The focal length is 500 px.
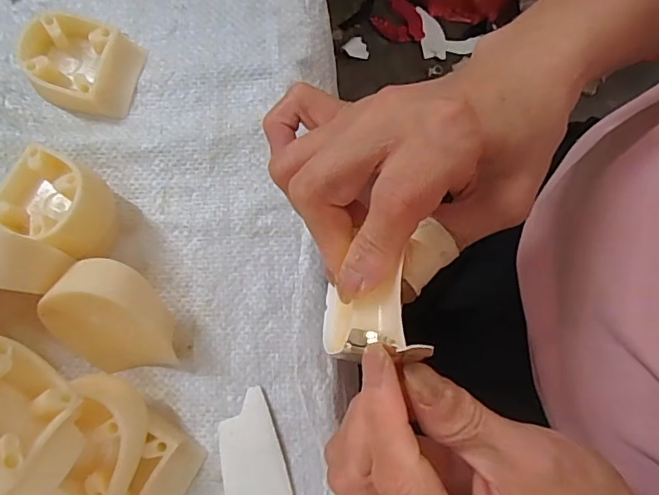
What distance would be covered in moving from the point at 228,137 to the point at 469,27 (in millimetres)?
964

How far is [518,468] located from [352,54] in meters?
1.004

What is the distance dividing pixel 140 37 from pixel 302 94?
0.441ft

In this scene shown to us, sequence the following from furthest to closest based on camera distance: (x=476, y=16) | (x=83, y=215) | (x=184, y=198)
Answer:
(x=476, y=16), (x=184, y=198), (x=83, y=215)

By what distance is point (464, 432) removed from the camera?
6.71 inches

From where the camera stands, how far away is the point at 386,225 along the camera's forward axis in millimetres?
158

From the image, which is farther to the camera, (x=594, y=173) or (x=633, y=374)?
(x=594, y=173)

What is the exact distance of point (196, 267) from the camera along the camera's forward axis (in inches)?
10.31

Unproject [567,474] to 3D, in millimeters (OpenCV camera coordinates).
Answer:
(76, 74, 167)

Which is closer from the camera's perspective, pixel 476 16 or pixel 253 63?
pixel 253 63

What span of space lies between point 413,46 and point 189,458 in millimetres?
1005

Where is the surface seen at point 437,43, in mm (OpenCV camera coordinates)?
(224, -427, 1069)

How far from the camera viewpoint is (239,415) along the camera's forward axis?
24.5 cm

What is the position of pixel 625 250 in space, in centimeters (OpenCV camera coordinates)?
(13.8, 0.1, 24.4)

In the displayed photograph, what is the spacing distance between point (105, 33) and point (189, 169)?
8.7cm

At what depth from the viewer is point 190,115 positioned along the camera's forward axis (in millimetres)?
277

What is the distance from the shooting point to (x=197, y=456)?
24.3 centimetres

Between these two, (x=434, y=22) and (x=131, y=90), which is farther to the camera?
(x=434, y=22)

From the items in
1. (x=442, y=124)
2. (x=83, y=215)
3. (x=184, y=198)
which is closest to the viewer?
(x=442, y=124)

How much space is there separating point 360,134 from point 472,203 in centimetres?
4.9

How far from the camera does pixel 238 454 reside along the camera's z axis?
0.240 meters

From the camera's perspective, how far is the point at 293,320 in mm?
257

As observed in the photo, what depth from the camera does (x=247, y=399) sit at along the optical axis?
9.73 inches
